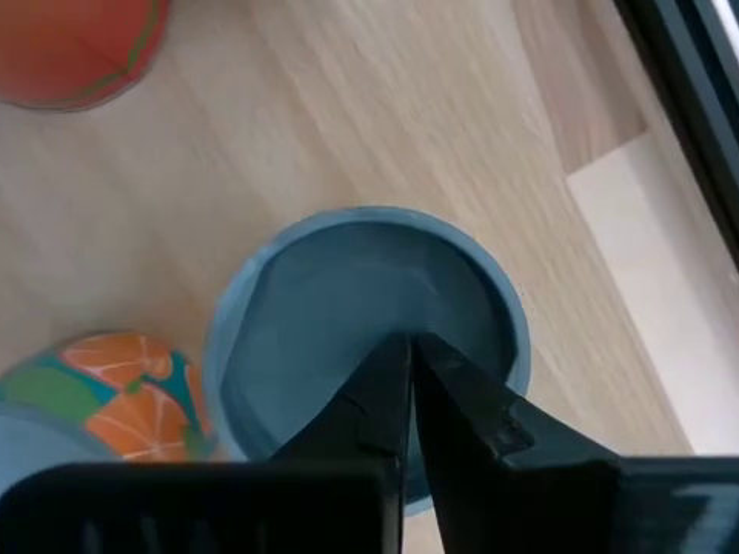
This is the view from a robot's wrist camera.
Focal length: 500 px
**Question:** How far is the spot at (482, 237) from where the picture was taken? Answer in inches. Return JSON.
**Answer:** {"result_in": 6.0}

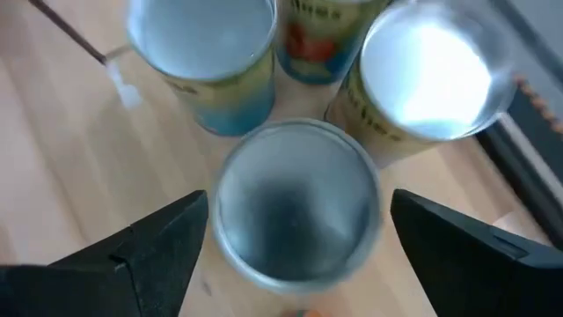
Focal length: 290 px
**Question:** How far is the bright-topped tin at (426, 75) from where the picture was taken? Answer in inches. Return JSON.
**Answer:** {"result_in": 4.8}

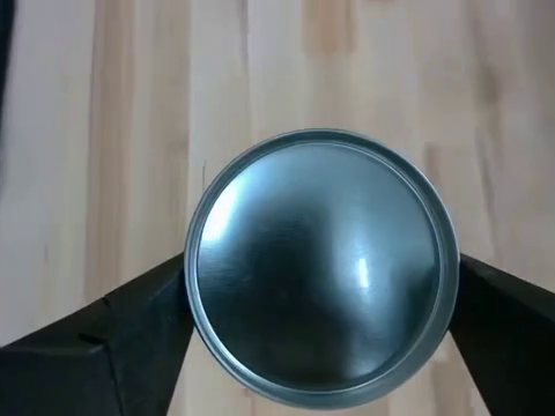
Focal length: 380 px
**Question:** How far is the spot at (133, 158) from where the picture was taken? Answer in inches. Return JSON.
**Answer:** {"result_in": 11.1}

